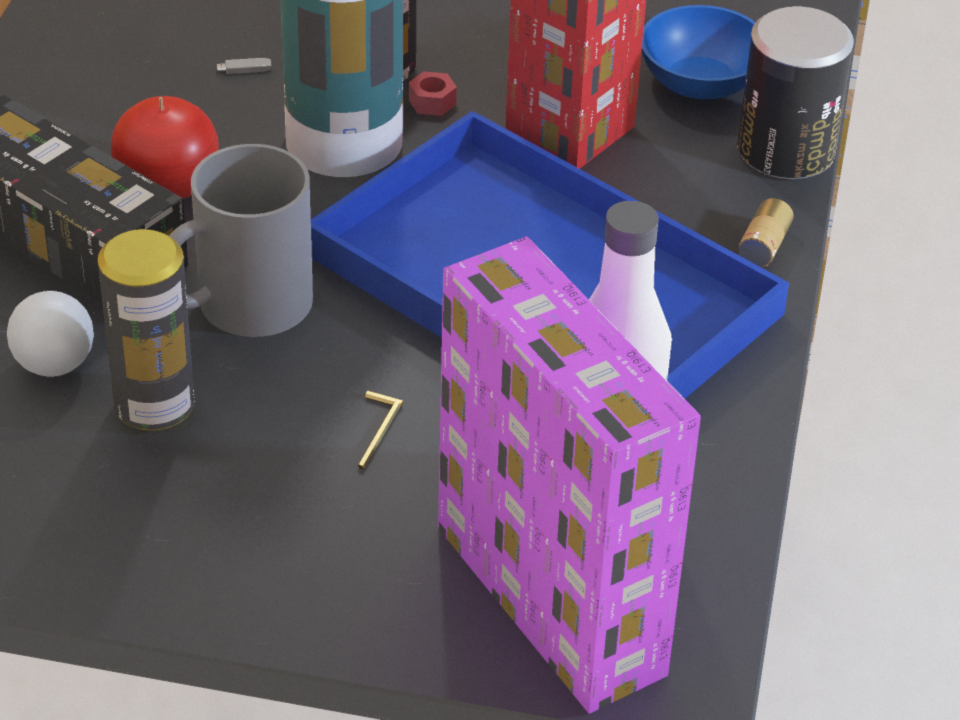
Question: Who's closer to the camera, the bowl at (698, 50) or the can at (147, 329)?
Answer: Between the bowl at (698, 50) and the can at (147, 329), the one that comes first in depth is the can.

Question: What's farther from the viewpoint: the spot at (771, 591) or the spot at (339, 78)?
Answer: In this photo, of the spot at (771, 591) and the spot at (339, 78), the more distant one is the spot at (339, 78).

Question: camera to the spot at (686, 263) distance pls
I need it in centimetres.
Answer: The distance between the lens and the spot at (686, 263) is 167 centimetres.

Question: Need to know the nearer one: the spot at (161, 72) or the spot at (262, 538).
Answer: Of the spot at (161, 72) and the spot at (262, 538), nearest the camera position is the spot at (262, 538).

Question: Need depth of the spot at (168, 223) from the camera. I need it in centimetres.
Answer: Relative to the camera, the spot at (168, 223) sits at a depth of 162 centimetres.

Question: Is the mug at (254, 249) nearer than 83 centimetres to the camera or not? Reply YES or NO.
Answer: NO

